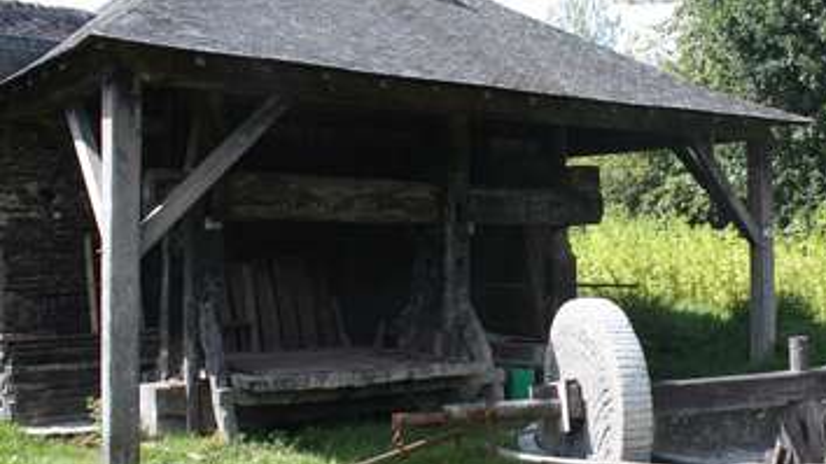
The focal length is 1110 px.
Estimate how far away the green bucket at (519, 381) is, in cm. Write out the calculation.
Endpoints: (521, 366), (521, 399)
True size ~ 28.4 cm
Size in pixels = 399 - 366 = 33 px
Distance = focal length * true size / size in pixels = 1110 * 28.4 / 33 = 955.3 cm
